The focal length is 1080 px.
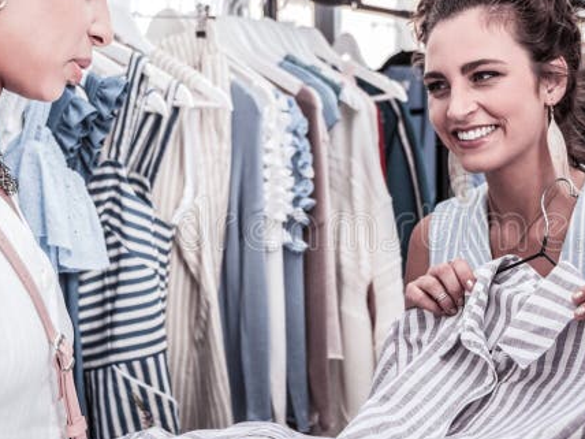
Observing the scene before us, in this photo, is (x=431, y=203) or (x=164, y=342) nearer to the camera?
(x=164, y=342)

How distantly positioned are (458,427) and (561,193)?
28.2 inches

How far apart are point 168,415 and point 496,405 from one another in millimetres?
1152

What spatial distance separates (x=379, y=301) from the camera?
2861 millimetres

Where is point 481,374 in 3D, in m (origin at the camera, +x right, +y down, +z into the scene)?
(0.23, 0.19, 1.31)

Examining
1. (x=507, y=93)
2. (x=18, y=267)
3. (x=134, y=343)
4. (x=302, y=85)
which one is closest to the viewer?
(x=18, y=267)

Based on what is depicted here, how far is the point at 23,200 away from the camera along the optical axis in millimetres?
2049

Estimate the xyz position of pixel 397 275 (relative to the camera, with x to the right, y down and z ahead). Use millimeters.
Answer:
(279, 150, 2863)

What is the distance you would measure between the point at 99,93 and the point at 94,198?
0.23 meters

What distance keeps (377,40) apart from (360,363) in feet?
7.01

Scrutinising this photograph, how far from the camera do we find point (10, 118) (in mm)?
2068

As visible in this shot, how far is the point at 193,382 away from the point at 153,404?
304 mm

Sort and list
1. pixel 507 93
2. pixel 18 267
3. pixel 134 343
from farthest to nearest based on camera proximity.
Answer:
pixel 134 343 > pixel 507 93 > pixel 18 267

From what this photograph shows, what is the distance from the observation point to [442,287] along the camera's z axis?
55.2 inches

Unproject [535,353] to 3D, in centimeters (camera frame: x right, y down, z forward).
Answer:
(28, 16, 123)

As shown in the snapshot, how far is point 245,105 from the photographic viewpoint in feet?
8.46

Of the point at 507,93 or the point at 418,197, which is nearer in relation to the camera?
the point at 507,93

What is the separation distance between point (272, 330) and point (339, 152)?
0.56 meters

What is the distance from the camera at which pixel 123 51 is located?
2436 mm

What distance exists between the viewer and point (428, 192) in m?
3.01

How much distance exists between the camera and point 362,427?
1.22 metres

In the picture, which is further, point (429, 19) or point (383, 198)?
point (383, 198)

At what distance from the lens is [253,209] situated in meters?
2.56
